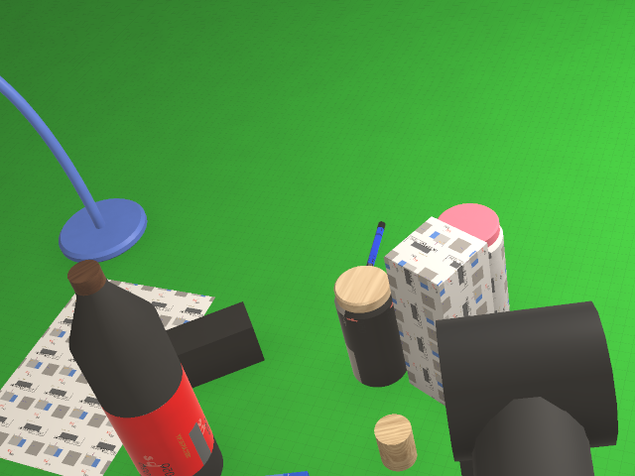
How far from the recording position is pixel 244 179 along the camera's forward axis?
4.576ft

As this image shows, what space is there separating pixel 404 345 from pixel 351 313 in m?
0.073

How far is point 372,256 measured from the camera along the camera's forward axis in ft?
3.924

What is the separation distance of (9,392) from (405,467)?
0.526 meters

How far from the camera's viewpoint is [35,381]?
1161 mm

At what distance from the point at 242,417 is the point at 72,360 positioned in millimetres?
266

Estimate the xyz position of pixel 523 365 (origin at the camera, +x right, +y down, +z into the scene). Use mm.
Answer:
(122, 75, 539)

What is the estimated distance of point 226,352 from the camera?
42.61 inches

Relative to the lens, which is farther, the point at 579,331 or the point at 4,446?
the point at 4,446

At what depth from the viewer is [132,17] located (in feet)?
6.230

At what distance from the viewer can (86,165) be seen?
59.59 inches

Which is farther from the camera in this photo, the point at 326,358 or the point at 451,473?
the point at 326,358

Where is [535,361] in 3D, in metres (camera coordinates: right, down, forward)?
(0.129, 0.073, 0.538)

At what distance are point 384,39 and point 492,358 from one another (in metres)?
1.165

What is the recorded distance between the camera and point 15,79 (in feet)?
5.884

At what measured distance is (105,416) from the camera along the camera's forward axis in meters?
1.093

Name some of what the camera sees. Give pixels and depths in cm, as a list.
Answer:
- cylinder [396,442]: 92.7 cm
- jar [369,325]: 96.9 cm
